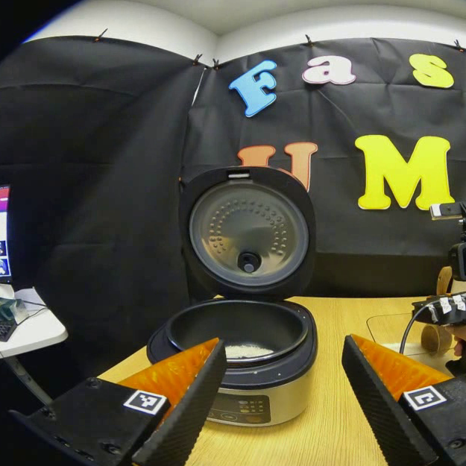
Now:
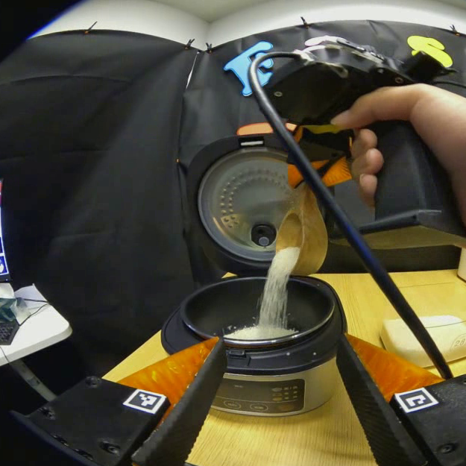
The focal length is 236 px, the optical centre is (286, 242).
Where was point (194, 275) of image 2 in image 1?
[190, 292]
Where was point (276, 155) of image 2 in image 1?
[262, 188]
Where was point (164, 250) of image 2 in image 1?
[162, 265]
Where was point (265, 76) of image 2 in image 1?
[268, 97]
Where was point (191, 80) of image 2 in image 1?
[197, 97]
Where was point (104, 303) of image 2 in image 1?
[101, 312]
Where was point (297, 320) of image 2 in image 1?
[272, 341]
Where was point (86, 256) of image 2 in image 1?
[86, 266]
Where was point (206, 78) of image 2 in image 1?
[211, 96]
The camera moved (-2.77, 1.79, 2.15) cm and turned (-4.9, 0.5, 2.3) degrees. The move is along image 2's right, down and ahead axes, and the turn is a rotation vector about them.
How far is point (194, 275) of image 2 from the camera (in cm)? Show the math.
Match in image 1: (190, 292)
Lens distortion: too large to triangulate
Estimated depth ≈ 94.5 cm
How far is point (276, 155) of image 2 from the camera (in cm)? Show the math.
Match in image 1: (262, 188)
Lens distortion: too large to triangulate
Estimated depth ≈ 29.1 cm
